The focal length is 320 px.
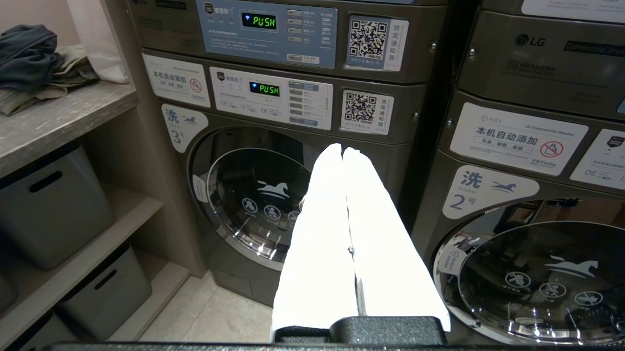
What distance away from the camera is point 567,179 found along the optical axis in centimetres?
57.1

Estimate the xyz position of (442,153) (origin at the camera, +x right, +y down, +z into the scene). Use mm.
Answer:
(268, -51, 654)

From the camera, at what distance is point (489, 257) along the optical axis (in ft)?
2.483

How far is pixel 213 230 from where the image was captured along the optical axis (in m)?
1.103

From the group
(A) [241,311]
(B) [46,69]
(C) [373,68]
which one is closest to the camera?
(C) [373,68]

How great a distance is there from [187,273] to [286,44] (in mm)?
1143

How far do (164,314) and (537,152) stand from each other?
1.352 meters

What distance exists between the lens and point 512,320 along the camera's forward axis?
855 millimetres

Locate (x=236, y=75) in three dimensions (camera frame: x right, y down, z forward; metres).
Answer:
(-0.164, -0.221, 0.686)

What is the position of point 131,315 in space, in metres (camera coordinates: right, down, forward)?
(-0.698, 0.532, 1.220)

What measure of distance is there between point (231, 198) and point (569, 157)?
822 mm

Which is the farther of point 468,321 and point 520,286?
point 468,321

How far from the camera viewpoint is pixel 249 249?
1.071 m

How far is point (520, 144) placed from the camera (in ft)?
1.858

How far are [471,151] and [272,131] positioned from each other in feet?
1.406

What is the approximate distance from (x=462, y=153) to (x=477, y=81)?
0.142m

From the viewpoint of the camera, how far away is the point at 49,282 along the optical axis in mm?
905

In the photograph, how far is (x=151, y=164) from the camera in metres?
1.020

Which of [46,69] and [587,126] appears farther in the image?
[46,69]

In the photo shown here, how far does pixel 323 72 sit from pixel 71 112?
0.628 meters

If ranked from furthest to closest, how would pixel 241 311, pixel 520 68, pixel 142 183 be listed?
pixel 241 311, pixel 142 183, pixel 520 68

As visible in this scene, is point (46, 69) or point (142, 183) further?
point (142, 183)

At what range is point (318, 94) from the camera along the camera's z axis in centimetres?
65.1
